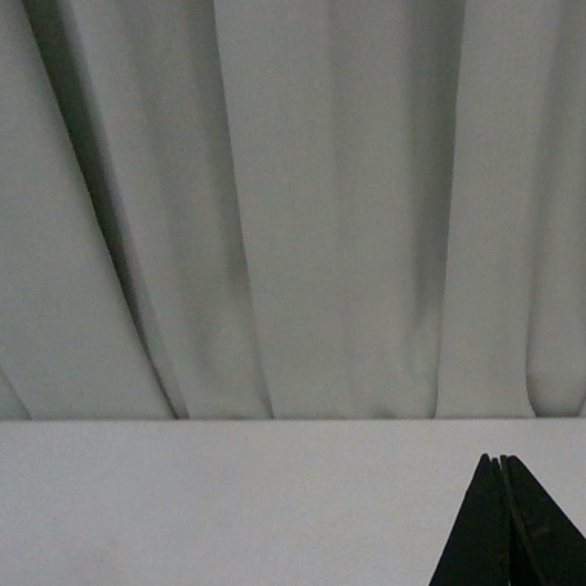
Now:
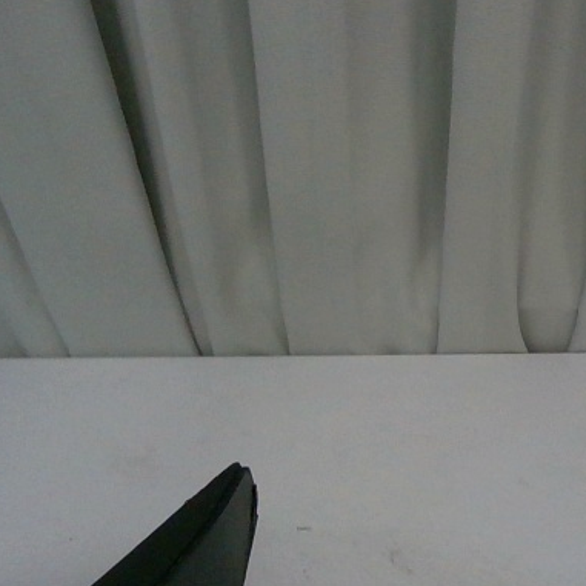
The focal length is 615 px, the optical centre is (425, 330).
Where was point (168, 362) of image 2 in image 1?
[138, 424]
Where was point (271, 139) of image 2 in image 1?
[247, 195]
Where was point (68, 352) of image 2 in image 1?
[28, 415]
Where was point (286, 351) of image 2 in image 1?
[270, 415]
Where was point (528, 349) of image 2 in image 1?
[536, 414]
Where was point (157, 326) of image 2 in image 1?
[125, 388]
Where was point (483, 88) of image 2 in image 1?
[493, 142]
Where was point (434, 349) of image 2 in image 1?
[432, 414]
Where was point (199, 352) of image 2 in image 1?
[173, 415]
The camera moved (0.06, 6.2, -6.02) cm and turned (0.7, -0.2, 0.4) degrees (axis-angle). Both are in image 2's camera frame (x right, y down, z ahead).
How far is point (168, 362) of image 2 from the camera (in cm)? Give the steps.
Match in image 1: (138, 424)
Lens distortion: small
Corrected for the turn = (138, 424) rotated by (-0.7, 0.2, -0.4) degrees = (141, 434)
Shift in y = 434 - 362 = 72 px
Pixels from centre = 434 - 330 = 104 px
Depth = (focal length * move down - pixels from centre * move ahead) / shift = (615 * 6.2 - 104 * (-6.02)) / 72 = (3813 - (-626.08)) / 72 = 4439.08 / 72 = 61.7 cm
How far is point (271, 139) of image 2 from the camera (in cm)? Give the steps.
Match in image 1: (247, 195)
Lens distortion: small
Corrected for the turn = (247, 195) rotated by (-0.7, 0.2, -0.4) degrees = (249, 204)
Shift in y = 204 - 139 = 65 px
Pixels from centre = 204 - 330 = -126 px
Depth = (focal length * move down - pixels from centre * move ahead) / shift = (615 * 6.2 - (-126) * (-6.02)) / 65 = (3813 - 758.52) / 65 = 3054.48 / 65 = 47.0 cm
